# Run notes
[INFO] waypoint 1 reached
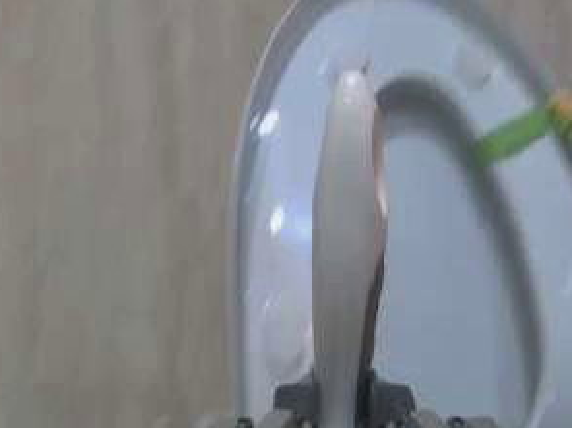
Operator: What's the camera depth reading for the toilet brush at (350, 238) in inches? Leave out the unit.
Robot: 6.6
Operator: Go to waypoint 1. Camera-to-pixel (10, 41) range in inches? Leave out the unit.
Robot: 30.6
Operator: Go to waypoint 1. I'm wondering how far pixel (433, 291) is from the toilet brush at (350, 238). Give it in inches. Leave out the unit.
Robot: 18.7
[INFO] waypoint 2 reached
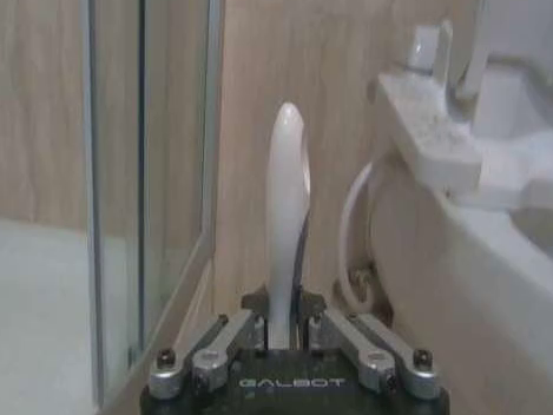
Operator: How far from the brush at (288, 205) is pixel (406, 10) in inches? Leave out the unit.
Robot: 29.7
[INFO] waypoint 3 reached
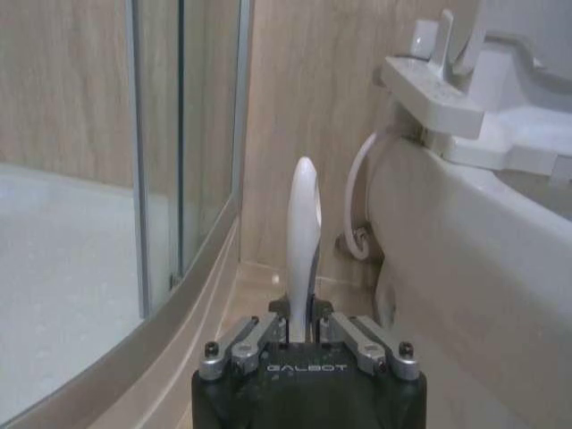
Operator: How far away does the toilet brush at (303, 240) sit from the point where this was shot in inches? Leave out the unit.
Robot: 6.8
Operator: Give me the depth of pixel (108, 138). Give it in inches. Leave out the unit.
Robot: 33.6
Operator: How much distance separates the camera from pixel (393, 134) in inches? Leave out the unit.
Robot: 23.9
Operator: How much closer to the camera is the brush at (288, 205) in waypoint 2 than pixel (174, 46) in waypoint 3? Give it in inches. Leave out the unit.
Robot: 9.4
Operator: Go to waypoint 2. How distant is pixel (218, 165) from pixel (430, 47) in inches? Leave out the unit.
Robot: 19.1
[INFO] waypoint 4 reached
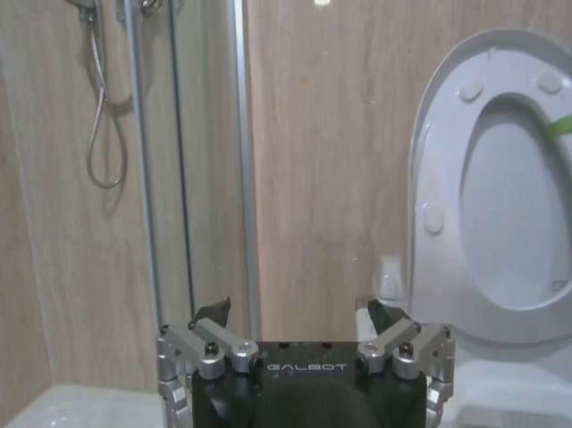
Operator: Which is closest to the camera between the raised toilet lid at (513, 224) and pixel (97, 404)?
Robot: raised toilet lid at (513, 224)
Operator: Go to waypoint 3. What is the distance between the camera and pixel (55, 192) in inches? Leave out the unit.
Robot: 32.1
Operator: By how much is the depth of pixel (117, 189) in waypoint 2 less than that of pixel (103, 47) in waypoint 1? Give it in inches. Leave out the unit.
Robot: 12.5
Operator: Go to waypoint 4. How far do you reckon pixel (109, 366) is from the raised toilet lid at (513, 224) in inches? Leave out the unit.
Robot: 50.9
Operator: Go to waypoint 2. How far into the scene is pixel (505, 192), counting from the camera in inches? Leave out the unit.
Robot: 19.3
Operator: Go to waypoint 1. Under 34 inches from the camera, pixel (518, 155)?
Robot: yes
